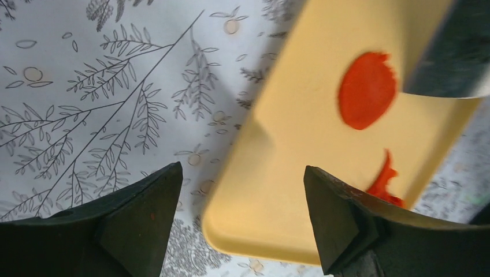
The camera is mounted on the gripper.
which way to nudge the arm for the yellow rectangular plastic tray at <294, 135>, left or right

I'd say right.

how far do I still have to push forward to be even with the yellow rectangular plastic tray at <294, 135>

44 mm along the approach axis.

